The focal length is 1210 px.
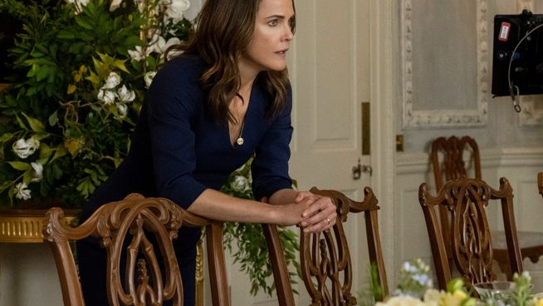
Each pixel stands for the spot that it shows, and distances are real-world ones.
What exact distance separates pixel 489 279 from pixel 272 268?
29.3 inches

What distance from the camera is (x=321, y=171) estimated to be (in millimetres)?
5540

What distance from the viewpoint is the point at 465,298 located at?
1.49 metres

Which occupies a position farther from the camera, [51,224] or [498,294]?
[51,224]

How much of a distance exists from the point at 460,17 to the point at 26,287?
2863 millimetres

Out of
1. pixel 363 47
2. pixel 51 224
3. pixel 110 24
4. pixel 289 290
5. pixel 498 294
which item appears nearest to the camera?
pixel 498 294

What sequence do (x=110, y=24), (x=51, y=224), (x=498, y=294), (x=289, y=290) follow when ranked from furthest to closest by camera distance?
(x=110, y=24) > (x=289, y=290) > (x=51, y=224) > (x=498, y=294)

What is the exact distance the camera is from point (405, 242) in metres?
6.03

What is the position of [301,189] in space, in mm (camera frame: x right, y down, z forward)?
(135, 160, 5381)

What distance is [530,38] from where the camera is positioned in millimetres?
3267

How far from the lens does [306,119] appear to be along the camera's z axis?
5.46 m

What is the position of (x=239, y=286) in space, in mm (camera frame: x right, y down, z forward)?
(-135, 566, 5195)

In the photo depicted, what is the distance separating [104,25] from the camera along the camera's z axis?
3951 millimetres

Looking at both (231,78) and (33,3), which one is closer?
(231,78)

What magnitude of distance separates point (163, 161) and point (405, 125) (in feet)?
10.7

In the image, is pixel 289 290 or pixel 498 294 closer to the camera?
pixel 498 294

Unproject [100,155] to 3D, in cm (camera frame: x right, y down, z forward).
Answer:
(-55, 1, 396)

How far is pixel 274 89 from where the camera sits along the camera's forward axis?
10.2ft

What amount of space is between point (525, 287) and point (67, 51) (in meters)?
2.73

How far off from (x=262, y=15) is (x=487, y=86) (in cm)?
362

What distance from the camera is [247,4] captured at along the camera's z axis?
2971 mm

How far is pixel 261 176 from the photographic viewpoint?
3178 mm

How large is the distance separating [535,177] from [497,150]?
38cm
